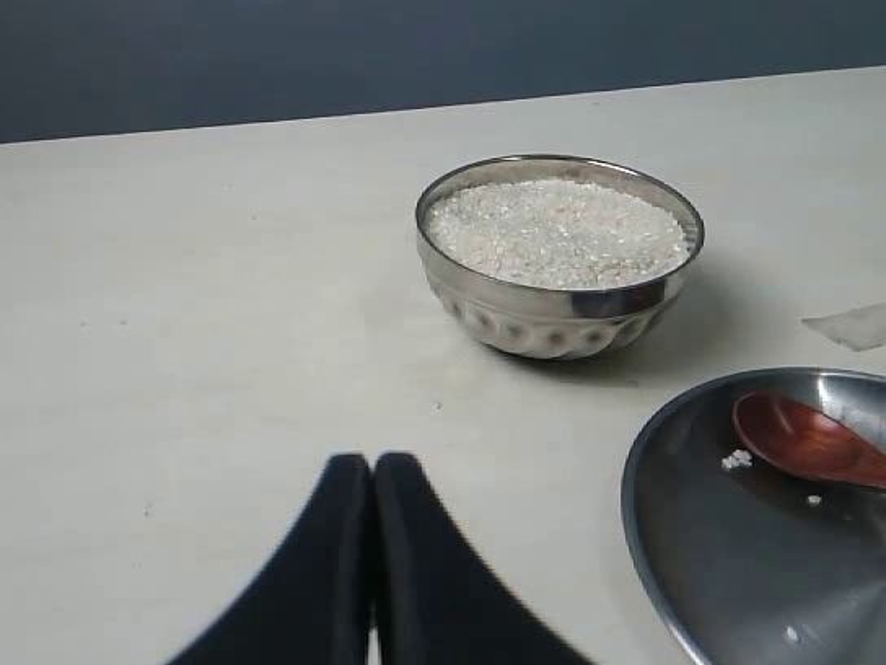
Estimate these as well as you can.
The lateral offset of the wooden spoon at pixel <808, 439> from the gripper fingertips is 0.187 meters right.
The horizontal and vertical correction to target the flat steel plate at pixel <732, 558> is 0.139 meters right and 0.127 meters down.
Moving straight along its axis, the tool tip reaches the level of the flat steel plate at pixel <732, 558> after 0.153 meters.
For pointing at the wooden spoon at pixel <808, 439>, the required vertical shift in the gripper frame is down.
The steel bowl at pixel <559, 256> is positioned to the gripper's right.
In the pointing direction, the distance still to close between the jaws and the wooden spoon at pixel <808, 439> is 0.200 meters.
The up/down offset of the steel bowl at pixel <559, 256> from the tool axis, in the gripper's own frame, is 0.040 meters down.
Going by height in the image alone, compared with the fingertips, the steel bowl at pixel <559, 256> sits higher.
